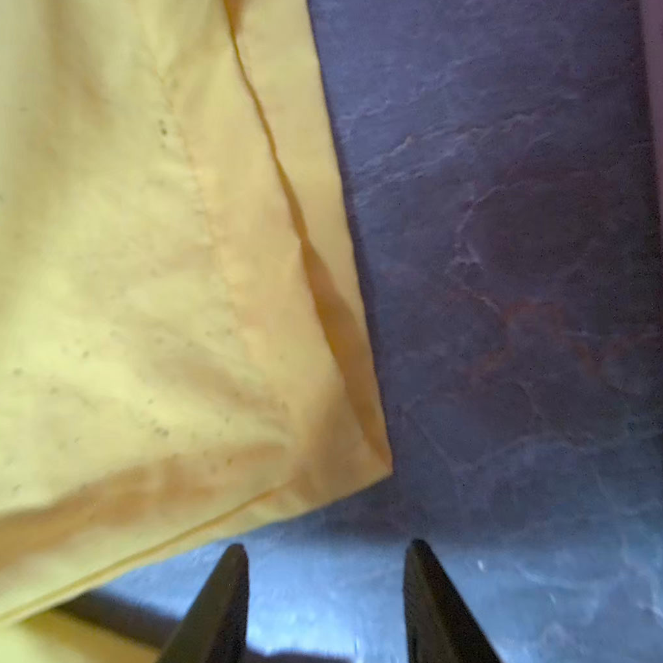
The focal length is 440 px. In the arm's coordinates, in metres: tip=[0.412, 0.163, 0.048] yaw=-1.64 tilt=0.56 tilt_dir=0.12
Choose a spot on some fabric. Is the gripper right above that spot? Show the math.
Fabric: at (40, 374)
Going straight down, the gripper lands at: (327, 521)
Gap right in the picture ≈ -0.079 m
Gap up in the picture ≈ 0.039 m
Picture right, in the arm's axes = (cos(yaw), sin(yaw)) = (cos(-1.64), sin(-1.64)) = (-0.069, -0.998)
Picture up, in the arm's axes = (-sin(yaw), cos(yaw)) = (0.998, -0.069)
Move = gap right × picture right + gap up × picture up = -0.079 × (-0.069, -0.998) + 0.039 × (0.998, -0.069) = (0.044, 0.076) m
New position = tip + move = (0.412, 0.163) + (0.044, 0.076) = (0.456, 0.239) m
Length of the move = √(0.044² + 0.076²) = 0.088 m
Lined up (within 0.02 m)? 0.088 ≥ 0.02, so no
